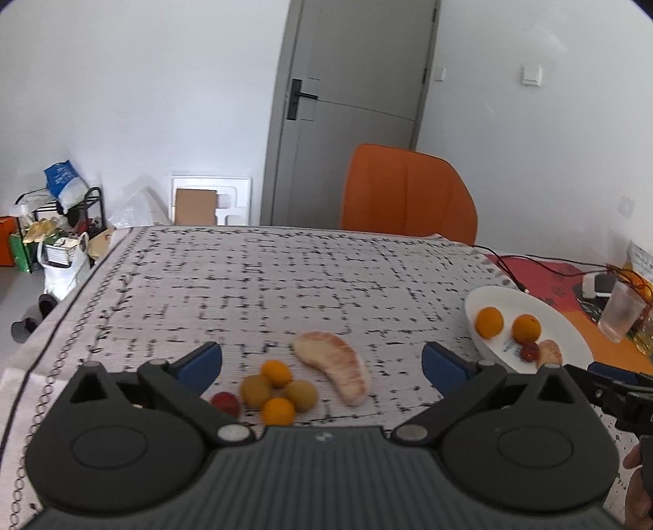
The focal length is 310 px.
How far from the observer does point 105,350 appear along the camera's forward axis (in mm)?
229

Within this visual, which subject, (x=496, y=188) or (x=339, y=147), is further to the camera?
(x=339, y=147)

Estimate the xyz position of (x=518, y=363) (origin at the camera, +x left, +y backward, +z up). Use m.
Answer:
(-0.237, -0.304, -0.111)

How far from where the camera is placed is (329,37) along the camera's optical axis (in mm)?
1300

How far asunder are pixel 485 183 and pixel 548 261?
2.052ft

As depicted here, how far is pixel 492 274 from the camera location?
51.4cm

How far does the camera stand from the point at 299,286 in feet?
1.259

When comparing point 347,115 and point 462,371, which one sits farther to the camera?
point 347,115

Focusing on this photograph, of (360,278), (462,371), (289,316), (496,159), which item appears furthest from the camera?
(496,159)

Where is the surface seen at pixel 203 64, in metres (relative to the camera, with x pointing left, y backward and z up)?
(0.648, -1.246, 1.117)

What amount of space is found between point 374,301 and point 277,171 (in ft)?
4.768

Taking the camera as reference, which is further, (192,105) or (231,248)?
(192,105)

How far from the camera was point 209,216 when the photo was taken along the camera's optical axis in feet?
5.328

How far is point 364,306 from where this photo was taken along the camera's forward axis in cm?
36.6

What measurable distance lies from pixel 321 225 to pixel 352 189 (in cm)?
114.2

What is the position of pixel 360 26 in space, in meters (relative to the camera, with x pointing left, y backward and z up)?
(-0.205, -1.287, 1.395)

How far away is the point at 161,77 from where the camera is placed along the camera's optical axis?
1.219 meters

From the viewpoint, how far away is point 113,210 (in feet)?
4.971

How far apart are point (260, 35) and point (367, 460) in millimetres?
1790

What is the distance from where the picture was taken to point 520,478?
0.127 ft

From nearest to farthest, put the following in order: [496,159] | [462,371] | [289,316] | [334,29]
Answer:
1. [462,371]
2. [289,316]
3. [496,159]
4. [334,29]

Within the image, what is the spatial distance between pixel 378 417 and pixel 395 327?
0.426 feet

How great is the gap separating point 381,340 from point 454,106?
1.522 metres
